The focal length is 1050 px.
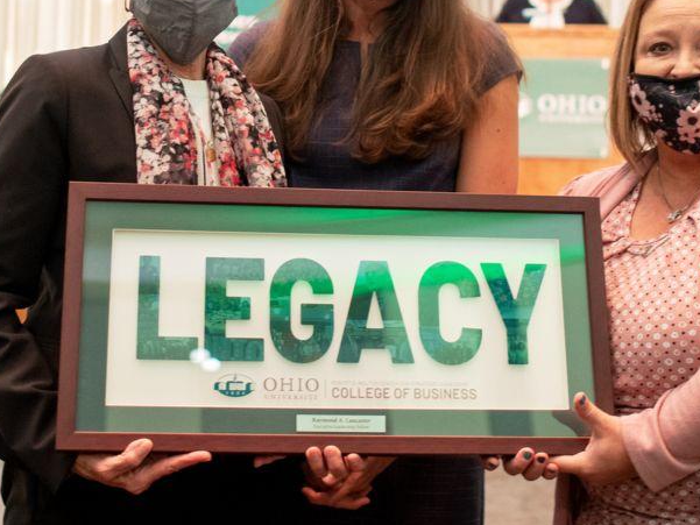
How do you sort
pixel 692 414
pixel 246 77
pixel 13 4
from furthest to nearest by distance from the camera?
pixel 13 4
pixel 246 77
pixel 692 414

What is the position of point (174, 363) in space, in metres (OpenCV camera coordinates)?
(-0.21, 0.12, 1.29)

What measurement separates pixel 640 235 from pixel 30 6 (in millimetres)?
7745

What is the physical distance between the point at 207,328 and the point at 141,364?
0.09m

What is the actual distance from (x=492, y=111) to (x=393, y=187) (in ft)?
0.66

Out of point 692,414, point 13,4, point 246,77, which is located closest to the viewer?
point 692,414

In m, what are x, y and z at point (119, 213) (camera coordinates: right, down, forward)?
(-0.27, -0.06, 1.28)

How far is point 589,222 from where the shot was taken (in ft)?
4.46

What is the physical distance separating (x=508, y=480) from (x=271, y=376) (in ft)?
11.4

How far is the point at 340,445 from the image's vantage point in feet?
4.19

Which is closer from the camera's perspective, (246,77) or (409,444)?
(409,444)

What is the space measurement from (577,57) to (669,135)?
436 cm

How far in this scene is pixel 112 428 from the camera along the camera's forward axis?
126cm

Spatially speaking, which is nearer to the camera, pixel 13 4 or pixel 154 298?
pixel 154 298

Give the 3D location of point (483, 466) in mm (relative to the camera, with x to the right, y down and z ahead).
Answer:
(193, 293, 1527)

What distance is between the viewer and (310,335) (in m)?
1.31

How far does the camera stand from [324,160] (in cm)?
163

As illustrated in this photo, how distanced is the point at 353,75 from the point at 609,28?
4219 millimetres

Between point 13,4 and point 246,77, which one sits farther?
point 13,4

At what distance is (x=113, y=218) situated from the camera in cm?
128

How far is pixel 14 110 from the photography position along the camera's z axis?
1322 mm

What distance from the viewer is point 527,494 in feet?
14.4

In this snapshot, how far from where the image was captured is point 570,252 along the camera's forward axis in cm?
135
